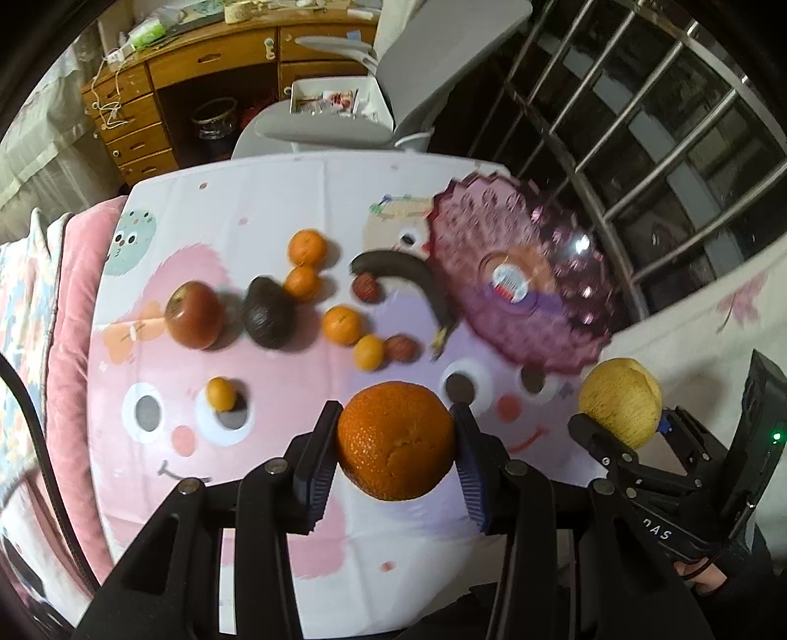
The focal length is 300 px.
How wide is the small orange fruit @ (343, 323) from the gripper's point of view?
About 4.0 cm.

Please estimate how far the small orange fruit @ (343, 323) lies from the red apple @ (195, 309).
About 14.7 cm.

